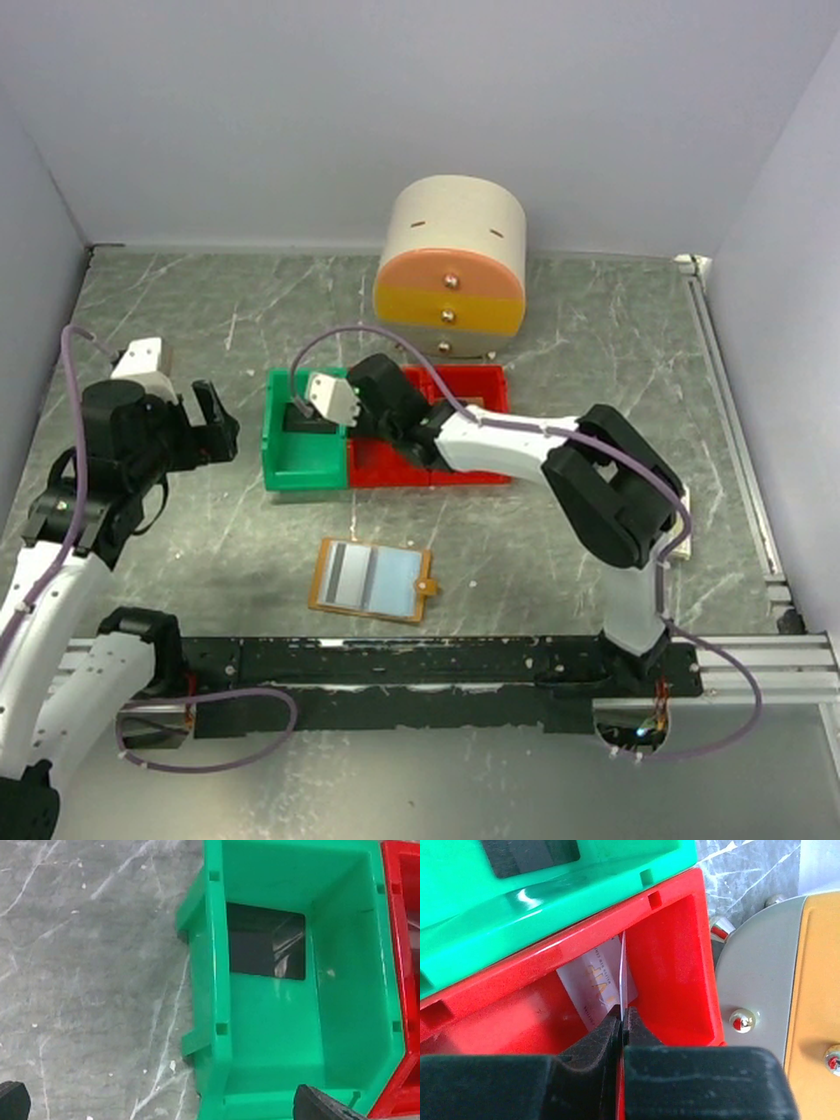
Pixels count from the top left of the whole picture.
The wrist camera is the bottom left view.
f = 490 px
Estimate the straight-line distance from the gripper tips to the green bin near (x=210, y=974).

0.135m

